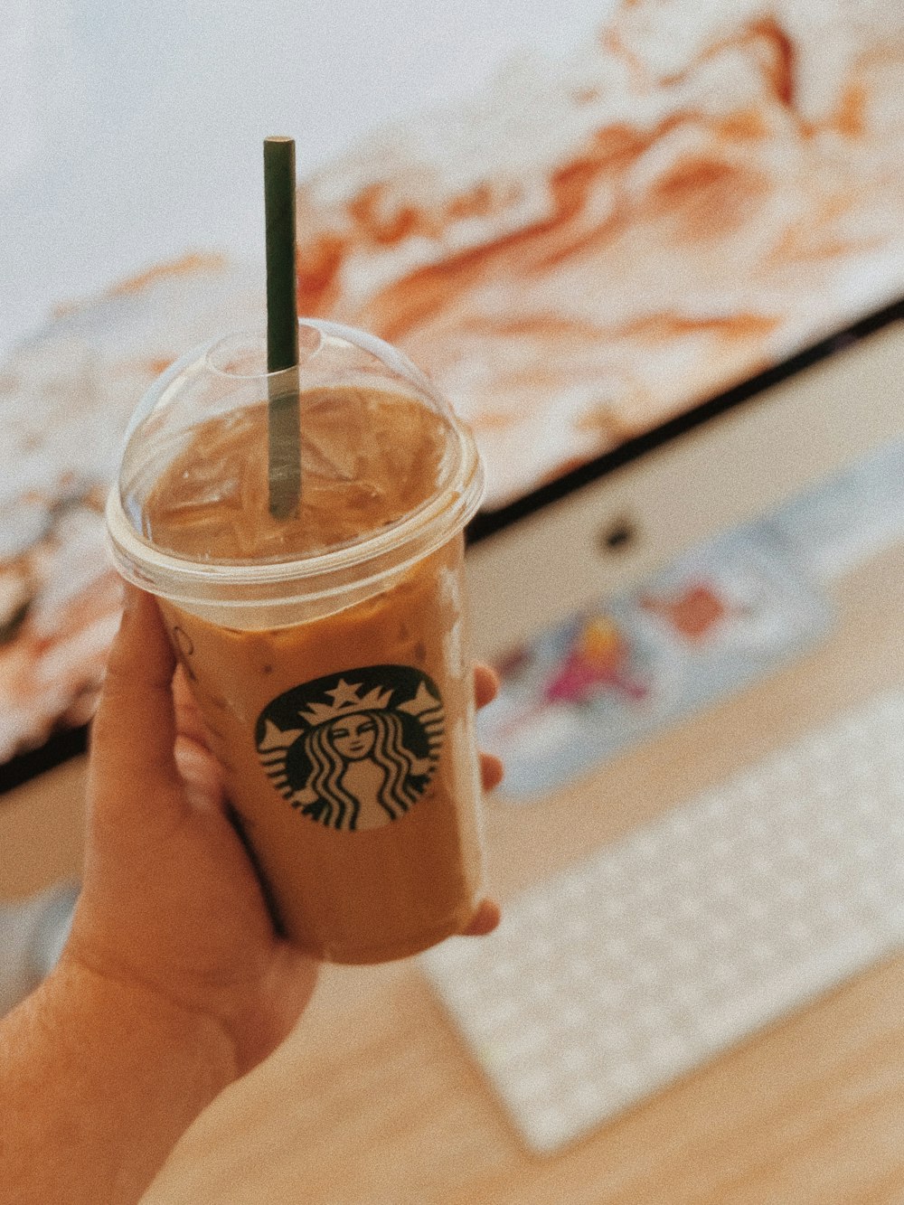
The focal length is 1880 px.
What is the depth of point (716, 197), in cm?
68.7
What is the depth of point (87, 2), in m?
0.55
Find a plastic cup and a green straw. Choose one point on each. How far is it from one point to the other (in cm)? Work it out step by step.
Plastic cup: pixel (320, 628), depth ≈ 47.4 cm
Green straw: pixel (282, 329), depth ≈ 46.7 cm
Gap across the image ≈ 7.5 cm
Depth gap = 47.4 - 46.7 = 0.7 cm
Total distance = √(gap across the image² + depth gap²) = √(7.5² + 0.7²) = 7.5 cm
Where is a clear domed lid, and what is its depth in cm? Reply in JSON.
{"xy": [343, 464], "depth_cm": 48.3}
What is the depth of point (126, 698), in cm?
54.6
